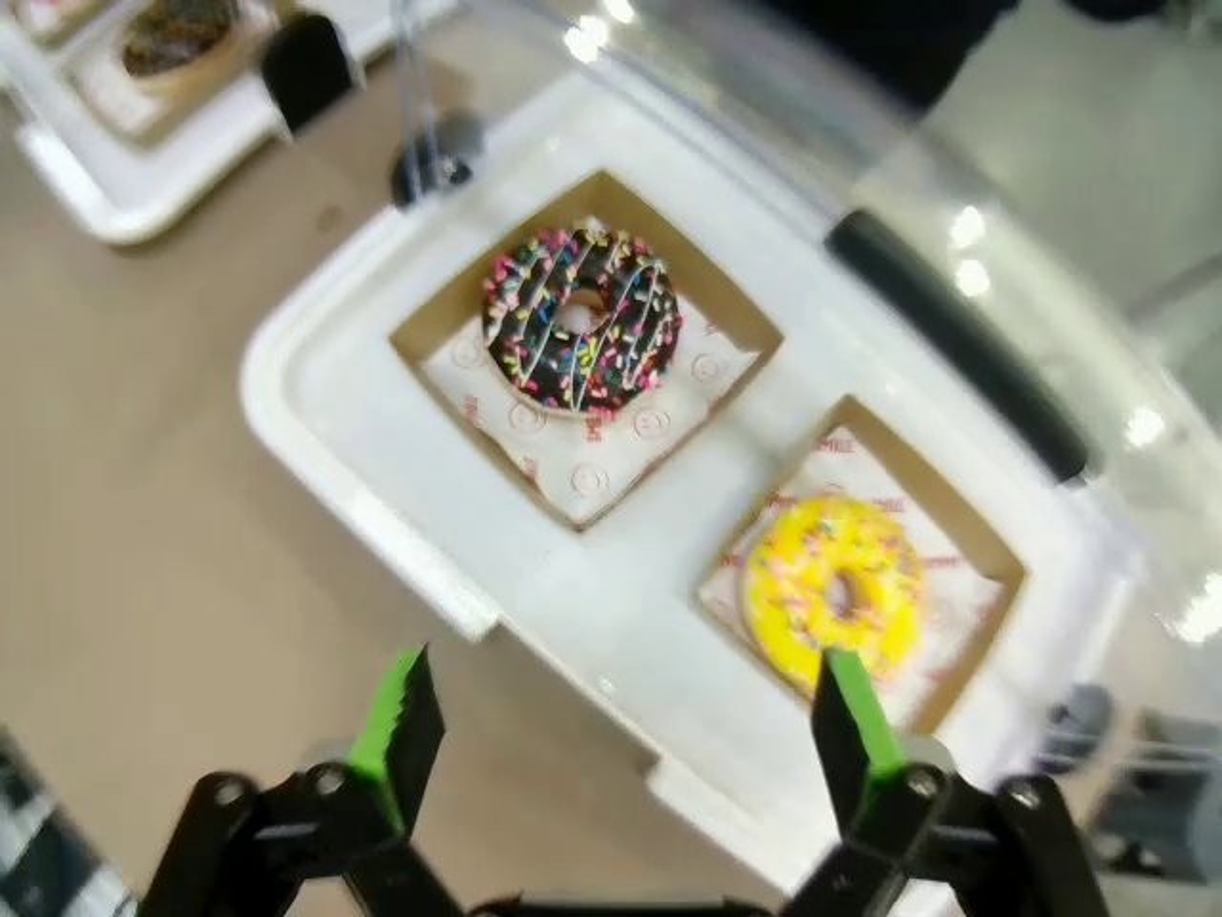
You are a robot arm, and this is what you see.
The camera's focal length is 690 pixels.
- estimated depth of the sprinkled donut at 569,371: 30.1 cm.
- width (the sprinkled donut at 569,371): 9.1 cm.
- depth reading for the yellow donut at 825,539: 30.0 cm.
